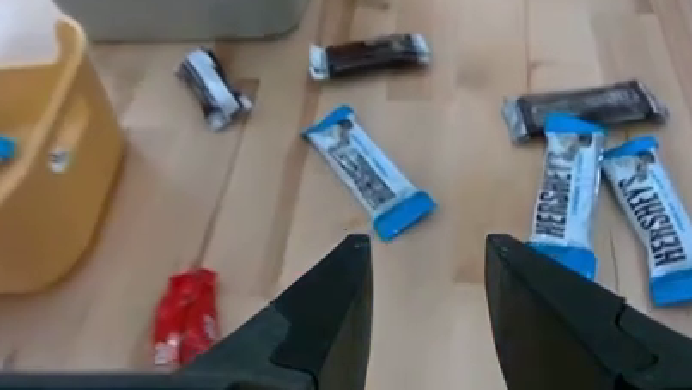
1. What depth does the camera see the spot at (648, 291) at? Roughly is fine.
~25 cm
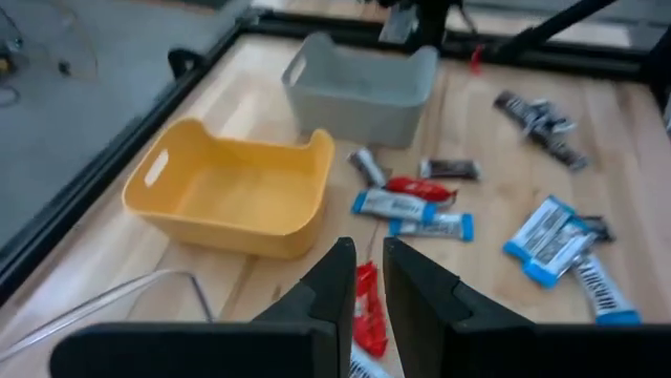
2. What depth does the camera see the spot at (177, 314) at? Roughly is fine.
~34 cm
